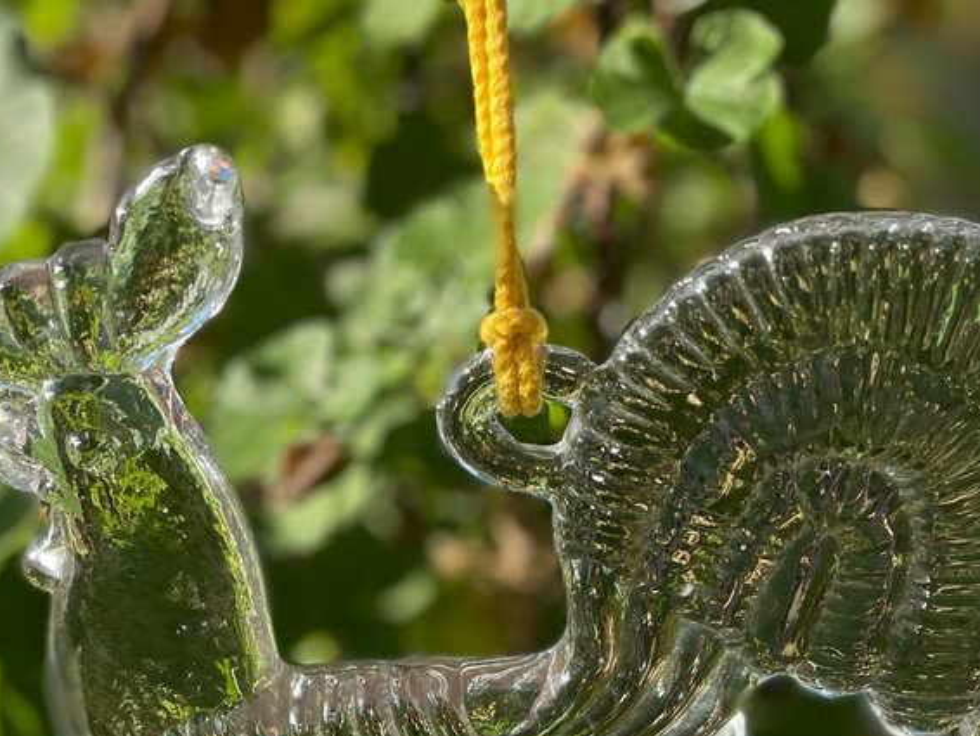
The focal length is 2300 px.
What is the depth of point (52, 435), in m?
0.238
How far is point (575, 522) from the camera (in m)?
0.237
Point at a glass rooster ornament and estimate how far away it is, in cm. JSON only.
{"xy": [677, 527], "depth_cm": 23.6}
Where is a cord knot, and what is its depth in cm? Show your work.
Location: (516, 357)
Edge pixels: (511, 307), (523, 416)
Size in the image = √((523 - 511)² + (416 - 307)²) = 110 px
Actual size ≈ 1.1 cm
Distance = focal length × actual size / size in the image = 2300 × 1.1 / 110 = 23.0 cm
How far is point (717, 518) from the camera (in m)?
0.235
